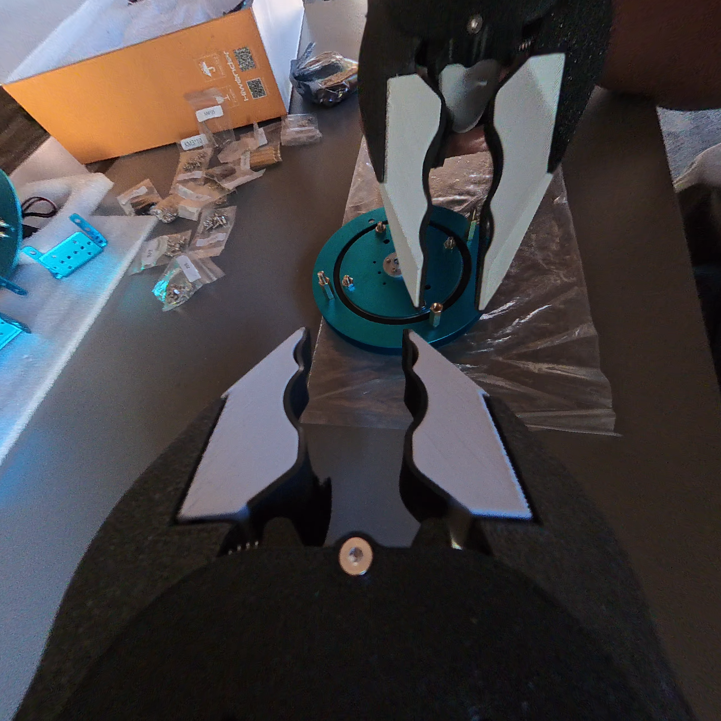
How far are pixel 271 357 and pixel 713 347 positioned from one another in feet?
1.268

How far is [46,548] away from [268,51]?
460mm

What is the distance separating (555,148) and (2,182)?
1.470ft

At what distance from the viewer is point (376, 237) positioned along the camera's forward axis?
213 millimetres

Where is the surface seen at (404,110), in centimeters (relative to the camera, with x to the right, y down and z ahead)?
(1.9, -11.1, 13.4)

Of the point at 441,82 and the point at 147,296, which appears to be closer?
the point at 441,82

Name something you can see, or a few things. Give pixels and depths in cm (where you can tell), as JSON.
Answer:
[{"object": "clear plastic bag", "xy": [527, 351]}, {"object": "round teal metal disc", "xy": [390, 288], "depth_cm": 19.3}, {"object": "dark grey table", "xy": [203, 353], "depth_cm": 22.9}, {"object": "orange cardboard box", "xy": [148, 89], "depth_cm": 32.6}]

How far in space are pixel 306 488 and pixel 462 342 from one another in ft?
0.499

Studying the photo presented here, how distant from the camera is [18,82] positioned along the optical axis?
0.317 m

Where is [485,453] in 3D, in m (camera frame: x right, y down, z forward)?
(0.031, 0.023, 0.075)

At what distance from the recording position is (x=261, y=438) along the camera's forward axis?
0.257ft

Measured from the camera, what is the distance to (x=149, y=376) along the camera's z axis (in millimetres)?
228

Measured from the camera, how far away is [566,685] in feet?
0.128

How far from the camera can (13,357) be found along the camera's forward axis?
256 millimetres

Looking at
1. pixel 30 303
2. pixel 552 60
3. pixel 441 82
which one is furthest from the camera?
pixel 30 303

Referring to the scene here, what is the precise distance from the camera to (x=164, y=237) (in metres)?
0.292

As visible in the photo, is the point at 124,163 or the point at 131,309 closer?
the point at 131,309

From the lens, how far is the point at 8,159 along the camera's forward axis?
2.234 meters
